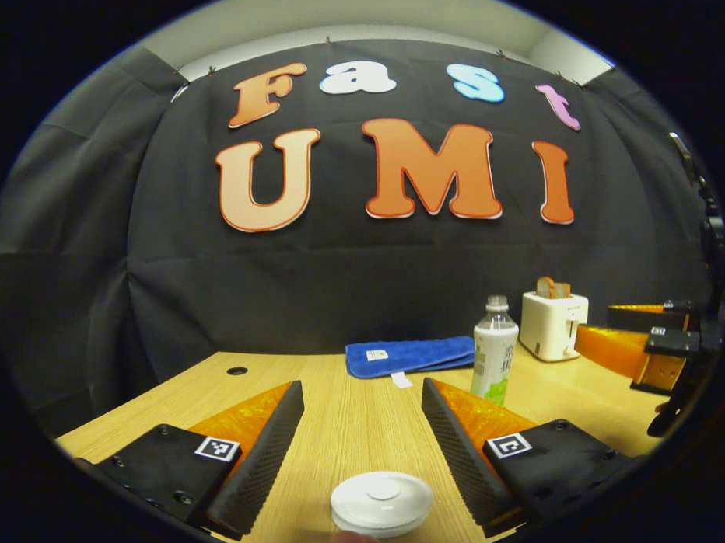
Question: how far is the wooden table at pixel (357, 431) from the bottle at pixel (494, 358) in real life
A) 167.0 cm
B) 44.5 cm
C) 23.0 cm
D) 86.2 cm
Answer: C

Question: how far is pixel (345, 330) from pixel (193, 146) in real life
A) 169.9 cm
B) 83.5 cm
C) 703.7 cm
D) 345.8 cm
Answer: B

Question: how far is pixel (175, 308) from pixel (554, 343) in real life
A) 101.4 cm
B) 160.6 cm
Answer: A

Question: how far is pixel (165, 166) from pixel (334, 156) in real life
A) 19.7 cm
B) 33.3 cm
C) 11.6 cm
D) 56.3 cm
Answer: D

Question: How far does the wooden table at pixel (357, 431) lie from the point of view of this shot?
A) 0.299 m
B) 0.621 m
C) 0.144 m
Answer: A

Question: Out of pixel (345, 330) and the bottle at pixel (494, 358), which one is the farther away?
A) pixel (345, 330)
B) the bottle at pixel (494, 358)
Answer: A

